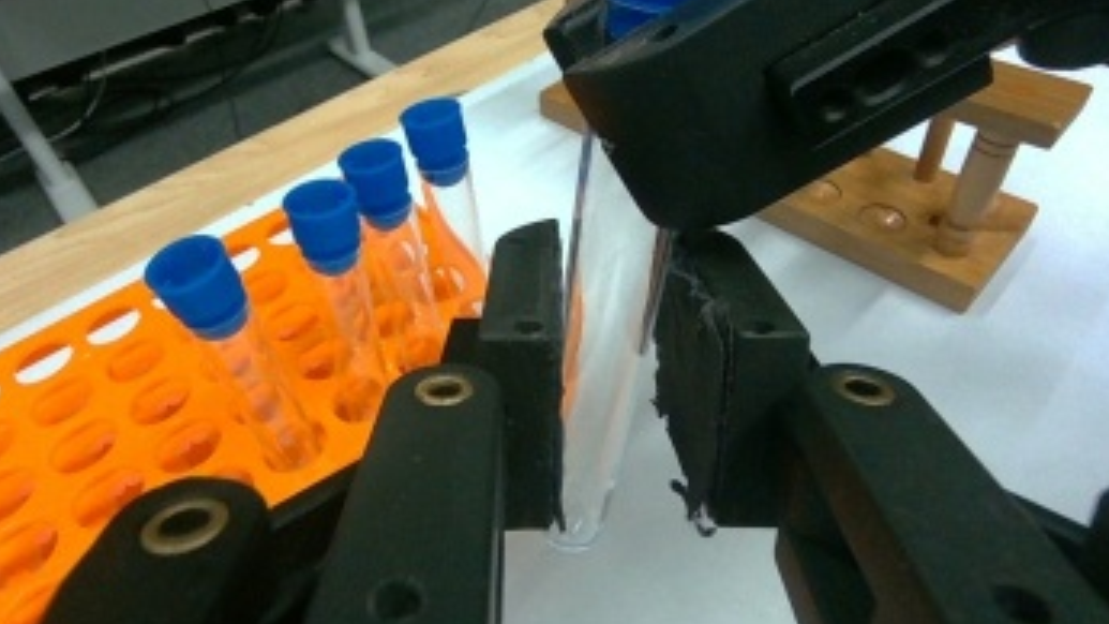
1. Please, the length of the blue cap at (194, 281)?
Roughly 2.2 cm
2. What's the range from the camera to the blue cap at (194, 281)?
Roughly 14.0 cm
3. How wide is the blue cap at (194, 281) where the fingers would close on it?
Roughly 1.5 cm
